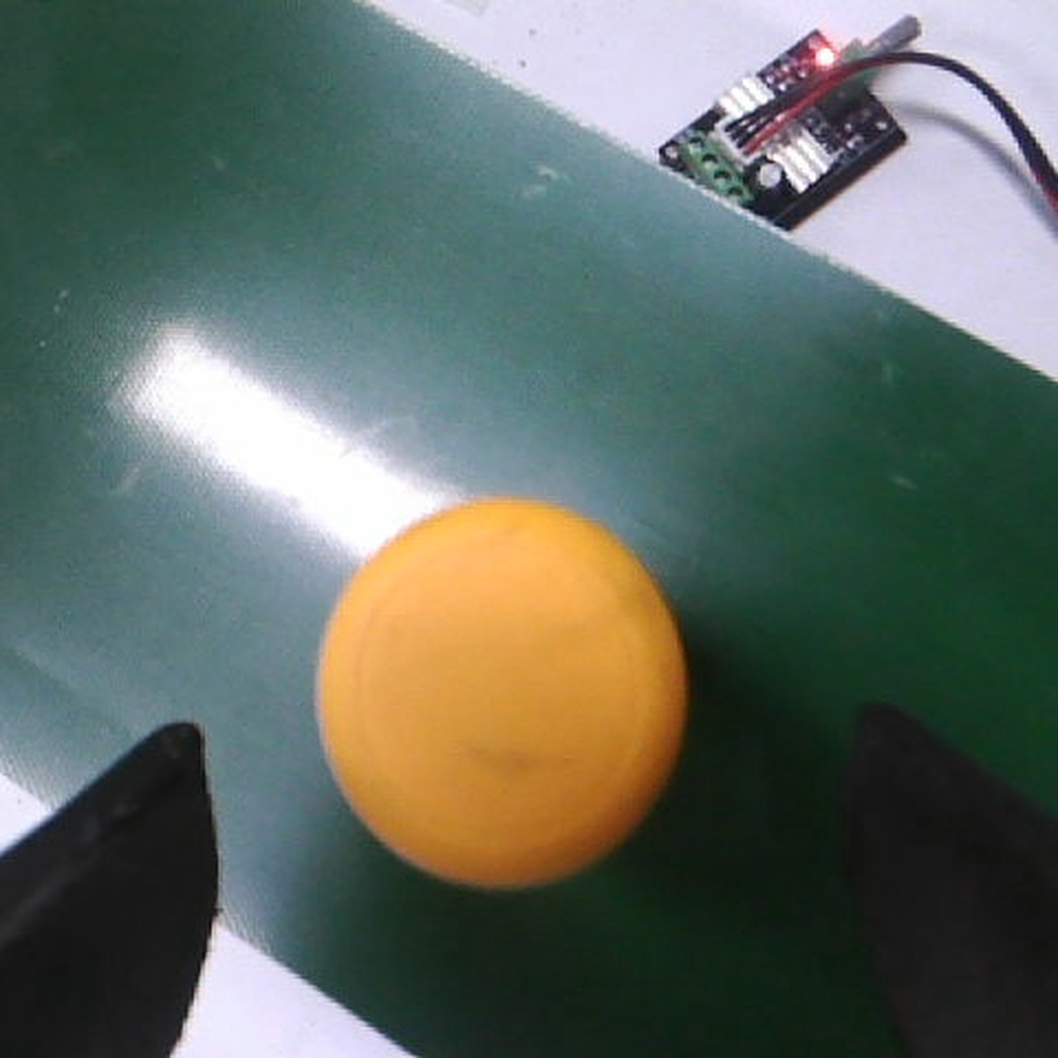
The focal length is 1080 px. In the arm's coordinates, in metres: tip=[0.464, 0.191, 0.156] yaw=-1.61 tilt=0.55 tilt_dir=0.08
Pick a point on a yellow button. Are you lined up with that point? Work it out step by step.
Yellow button: at (501, 671)
Where the gripper would land: (550, 801)
Gap right in the picture ≈ -0.006 m
Gap up in the picture ≈ 0.014 m
Picture right, in the arm's axes = (cos(yaw), sin(yaw)) = (cos(-1.61), sin(-1.61)) = (-0.039, -0.999)
Picture up, in the arm's axes = (-sin(yaw), cos(yaw)) = (0.999, -0.039)
Move = gap right · picture right + gap up · picture up = -0.006 · (-0.039, -0.999) + 0.014 · (0.999, -0.039) = (0.014, 0.005) m
Goal = tip + move = (0.464, 0.191) + (0.014, 0.005) = (0.478, 0.196) m
Length of the move = √(0.014² + 0.005²) = 0.015 m
Lined up (within 0.02 m)? 0.015 < 0.02, so yes
